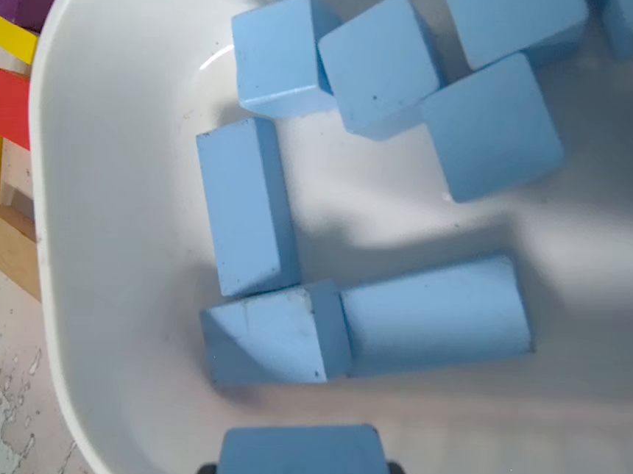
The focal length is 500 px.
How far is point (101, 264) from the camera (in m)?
0.18
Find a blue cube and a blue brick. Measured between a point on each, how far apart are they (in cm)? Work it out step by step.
Blue cube: at (496, 140), depth ≈ 13.4 cm
Blue brick: at (378, 51), depth ≈ 14.9 cm
Gap in the image plane ≈ 3.9 cm
Depth gap = 14.9 - 13.4 = 1.5 cm
Total distance = sqrt(gap in the image plane^2 + depth gap^2) = sqrt(3.9^2 + 1.5^2) = 4.2 cm
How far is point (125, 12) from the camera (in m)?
0.17
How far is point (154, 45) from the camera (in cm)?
19.1
